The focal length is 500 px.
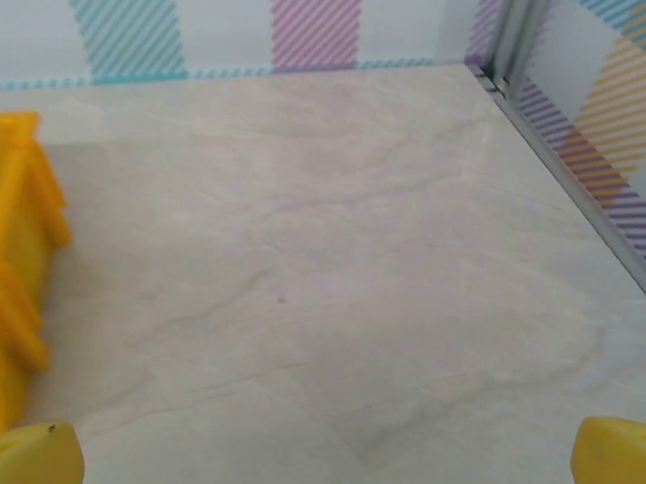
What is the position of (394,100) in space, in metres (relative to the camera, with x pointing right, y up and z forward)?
(0.066, 0.131, 0.464)

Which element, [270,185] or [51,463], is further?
[270,185]

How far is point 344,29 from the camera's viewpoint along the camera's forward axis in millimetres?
499

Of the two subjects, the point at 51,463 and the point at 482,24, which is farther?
the point at 482,24

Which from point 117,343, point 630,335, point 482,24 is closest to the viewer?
point 117,343

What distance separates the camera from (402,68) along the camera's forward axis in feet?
1.66

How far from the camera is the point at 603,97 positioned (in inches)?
17.52

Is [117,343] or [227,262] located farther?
[227,262]

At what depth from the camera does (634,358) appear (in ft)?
0.94

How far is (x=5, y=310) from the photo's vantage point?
0.22 metres

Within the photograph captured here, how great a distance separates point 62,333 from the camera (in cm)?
27.2

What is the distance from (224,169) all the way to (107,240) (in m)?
0.10

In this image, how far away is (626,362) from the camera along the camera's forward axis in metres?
0.28

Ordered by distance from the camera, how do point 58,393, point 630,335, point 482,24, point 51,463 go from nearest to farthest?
point 51,463, point 58,393, point 630,335, point 482,24

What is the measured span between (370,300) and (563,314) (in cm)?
12.0

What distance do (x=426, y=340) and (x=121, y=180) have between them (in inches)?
9.60

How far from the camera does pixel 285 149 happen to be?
402mm

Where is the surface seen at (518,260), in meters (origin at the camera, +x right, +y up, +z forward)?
(0.132, -0.012, 0.334)

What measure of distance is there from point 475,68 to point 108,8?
37.2 cm

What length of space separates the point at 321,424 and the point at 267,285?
0.09 m

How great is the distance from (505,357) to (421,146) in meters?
0.20

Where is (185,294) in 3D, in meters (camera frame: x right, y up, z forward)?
(-0.083, -0.032, 0.296)

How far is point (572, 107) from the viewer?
1.589 ft
